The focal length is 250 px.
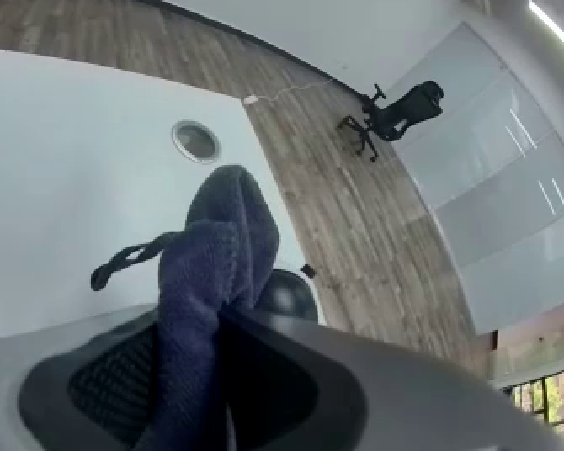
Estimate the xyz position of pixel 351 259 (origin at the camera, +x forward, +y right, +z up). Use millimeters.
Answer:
(1827, 473, -236)

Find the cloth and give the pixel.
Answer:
[214, 238]

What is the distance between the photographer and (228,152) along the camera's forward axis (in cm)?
30.0

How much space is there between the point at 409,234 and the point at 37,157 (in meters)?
3.123

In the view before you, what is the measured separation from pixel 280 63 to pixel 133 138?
3.055 m

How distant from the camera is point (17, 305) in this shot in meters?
0.105

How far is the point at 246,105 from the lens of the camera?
1.795 m

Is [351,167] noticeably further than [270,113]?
Yes

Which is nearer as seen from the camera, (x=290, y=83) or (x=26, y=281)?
(x=26, y=281)

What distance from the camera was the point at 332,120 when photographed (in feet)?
9.176

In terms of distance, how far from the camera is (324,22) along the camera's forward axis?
2552mm

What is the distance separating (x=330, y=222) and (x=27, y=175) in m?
1.784

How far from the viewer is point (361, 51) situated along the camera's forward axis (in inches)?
125.51

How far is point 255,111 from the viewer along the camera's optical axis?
1.824m

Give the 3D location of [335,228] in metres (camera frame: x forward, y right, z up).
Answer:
(1.852, 0.374, -0.020)

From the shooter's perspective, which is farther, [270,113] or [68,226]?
[270,113]

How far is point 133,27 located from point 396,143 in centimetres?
397.5

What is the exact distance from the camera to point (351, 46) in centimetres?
304.6
